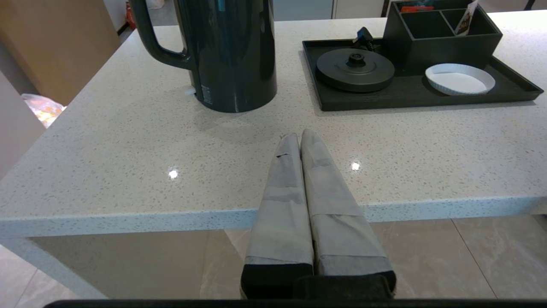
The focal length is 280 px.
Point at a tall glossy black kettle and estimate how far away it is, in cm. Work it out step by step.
Location: (227, 56)
Opposite edges: (152, 56), (274, 56)
Size in the image = 274 - 152 = 122 px
True size ≈ 16.8 cm
Depth = focal length · true size / size in the image = 280 · 16.8 / 122 = 38.6 cm
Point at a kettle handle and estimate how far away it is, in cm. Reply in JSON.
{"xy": [175, 59], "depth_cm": 36.2}
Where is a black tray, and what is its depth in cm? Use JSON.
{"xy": [411, 92], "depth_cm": 46.9}
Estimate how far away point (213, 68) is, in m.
0.379
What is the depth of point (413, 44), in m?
0.474
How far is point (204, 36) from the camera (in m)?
0.352
